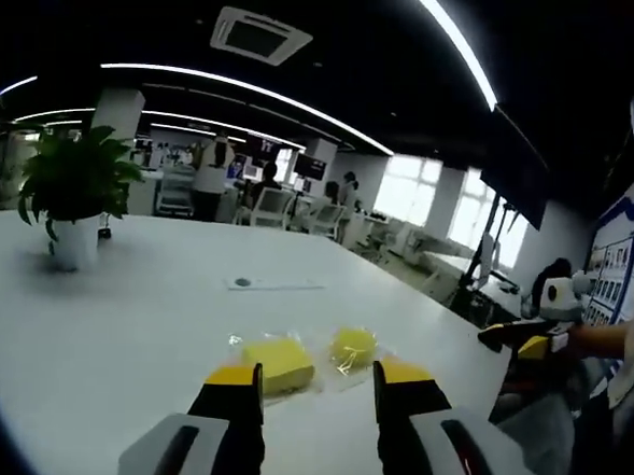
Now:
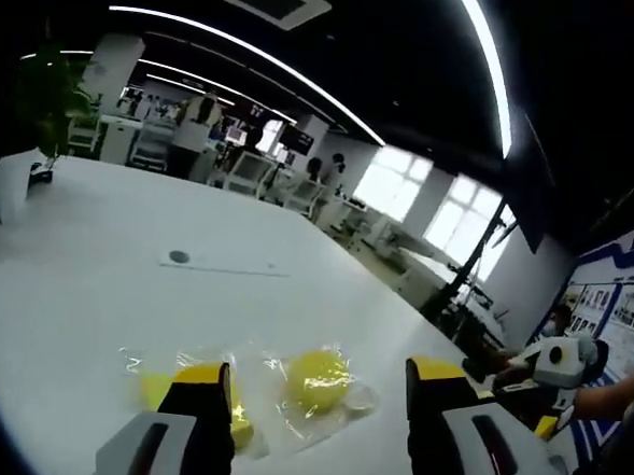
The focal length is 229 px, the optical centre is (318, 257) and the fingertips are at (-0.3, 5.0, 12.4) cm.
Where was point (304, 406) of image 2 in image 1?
[345, 359]
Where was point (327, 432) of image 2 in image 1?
[363, 378]
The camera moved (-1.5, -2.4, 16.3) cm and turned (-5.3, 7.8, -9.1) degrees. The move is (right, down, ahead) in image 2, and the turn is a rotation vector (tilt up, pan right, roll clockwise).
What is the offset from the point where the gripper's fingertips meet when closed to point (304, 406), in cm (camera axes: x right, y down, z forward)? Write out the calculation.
In image 1: (345, 359)
Lens distortion: too large to triangulate
Estimated depth ≈ 22.4 cm
Right of the camera ≈ -1.7 cm
Down from the camera ≈ 17.3 cm
From the fingertips = (right, down, depth) − fingertips = (-1.7, 17.3, 22.4) − (-0.3, 5.0, 12.4) = (-1.4, 12.3, 10.0) cm
Would the fingertips close on that exact spot? no
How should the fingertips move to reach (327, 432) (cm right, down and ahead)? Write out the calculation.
In image 1: (363, 378)
Lens distortion: too large to triangulate
Estimated depth ≈ 21.0 cm
Right of the camera ≈ 1.0 cm
Down from the camera ≈ 20.5 cm
From the fingertips = (right, down, depth) − fingertips = (1.0, 20.5, 21.0) − (-0.3, 5.0, 12.4) = (1.3, 15.5, 8.6) cm
Would the fingertips close on that exact spot? no
